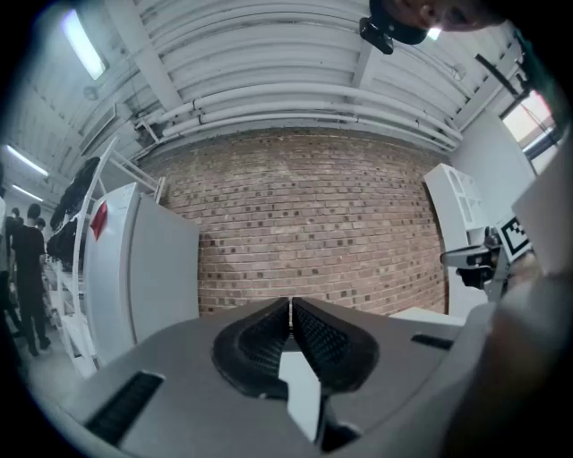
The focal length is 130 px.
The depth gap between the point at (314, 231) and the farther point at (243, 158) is 17 centimetres.
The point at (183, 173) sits 108 centimetres from the camera.
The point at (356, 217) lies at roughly 95 centimetres from the camera.
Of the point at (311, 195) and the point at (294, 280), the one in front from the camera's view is the point at (294, 280).
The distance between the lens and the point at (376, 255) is 88 centimetres.
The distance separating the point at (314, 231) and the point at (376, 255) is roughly 50 centimetres.
